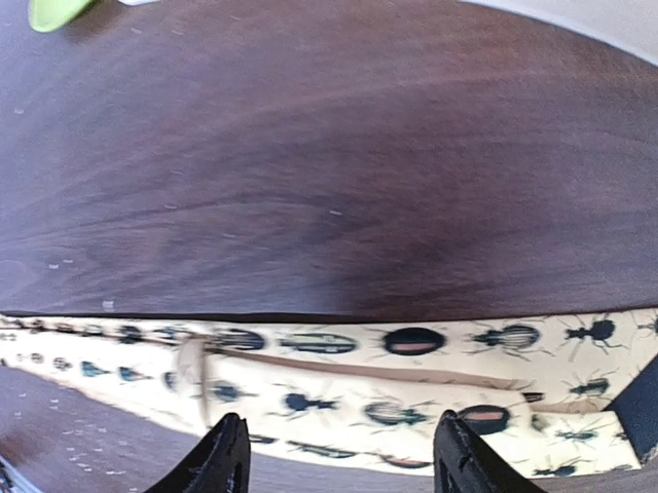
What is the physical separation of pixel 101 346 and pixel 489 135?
0.22 meters

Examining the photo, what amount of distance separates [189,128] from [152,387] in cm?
13.0

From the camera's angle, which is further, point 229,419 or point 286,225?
point 286,225

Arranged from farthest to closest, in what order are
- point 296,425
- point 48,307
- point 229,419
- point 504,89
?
point 48,307 > point 296,425 > point 504,89 > point 229,419

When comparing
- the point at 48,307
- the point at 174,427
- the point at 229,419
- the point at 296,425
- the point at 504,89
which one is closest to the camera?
the point at 229,419

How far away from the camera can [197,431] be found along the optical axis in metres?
0.15

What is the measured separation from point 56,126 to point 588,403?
335 mm

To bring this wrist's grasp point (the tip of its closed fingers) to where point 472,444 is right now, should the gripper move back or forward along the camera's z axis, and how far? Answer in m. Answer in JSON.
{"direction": "back", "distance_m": 0.023}

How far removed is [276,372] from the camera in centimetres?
13.5

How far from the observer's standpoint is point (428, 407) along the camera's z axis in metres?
0.12

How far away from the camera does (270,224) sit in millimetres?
139

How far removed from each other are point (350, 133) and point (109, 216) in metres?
0.14

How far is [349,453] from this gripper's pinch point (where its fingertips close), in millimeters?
49

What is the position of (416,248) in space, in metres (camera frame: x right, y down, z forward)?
(0.030, 0.001, 0.124)

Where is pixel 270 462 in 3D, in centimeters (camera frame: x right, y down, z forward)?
(-3.1, 10.9, 14.8)

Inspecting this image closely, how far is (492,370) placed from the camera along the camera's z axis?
0.11 m

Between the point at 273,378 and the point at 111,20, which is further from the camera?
the point at 111,20

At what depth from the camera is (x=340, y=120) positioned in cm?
12.8

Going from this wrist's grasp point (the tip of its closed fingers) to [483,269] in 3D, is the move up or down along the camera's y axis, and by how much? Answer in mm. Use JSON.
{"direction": "up", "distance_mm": 45}

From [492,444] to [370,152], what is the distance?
12.2 centimetres

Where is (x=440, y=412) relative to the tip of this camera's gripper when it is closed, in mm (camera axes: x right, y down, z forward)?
(38, 8, 24)

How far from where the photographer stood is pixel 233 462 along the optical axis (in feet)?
0.27

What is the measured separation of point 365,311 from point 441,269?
0.107 ft

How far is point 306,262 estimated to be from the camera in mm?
136

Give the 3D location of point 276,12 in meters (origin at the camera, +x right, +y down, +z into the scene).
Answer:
(-0.026, -0.105, 0.132)

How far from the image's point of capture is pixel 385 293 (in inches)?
5.06

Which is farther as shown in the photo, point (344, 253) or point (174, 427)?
point (174, 427)
